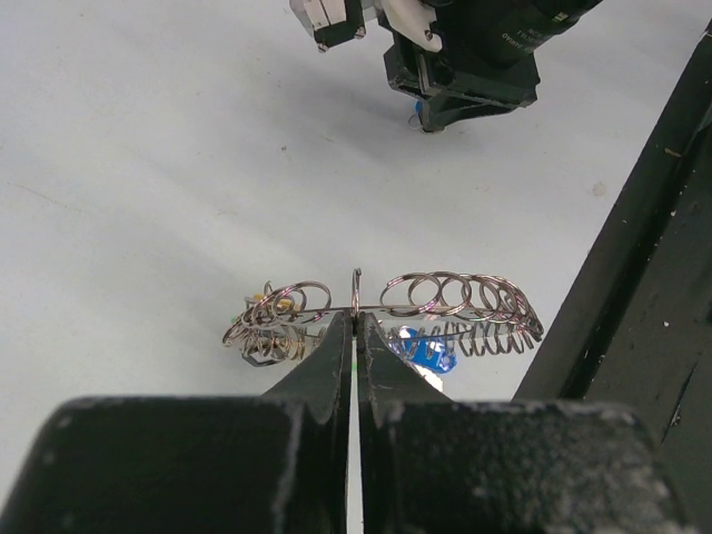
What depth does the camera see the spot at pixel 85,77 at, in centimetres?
35.8 centimetres
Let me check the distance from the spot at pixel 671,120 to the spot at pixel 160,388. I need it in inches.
18.5 inches
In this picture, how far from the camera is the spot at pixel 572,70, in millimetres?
378 millimetres
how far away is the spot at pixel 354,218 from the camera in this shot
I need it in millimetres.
338 millimetres
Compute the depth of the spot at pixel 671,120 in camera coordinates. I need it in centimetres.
37.7 centimetres
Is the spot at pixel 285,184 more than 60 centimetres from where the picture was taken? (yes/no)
No
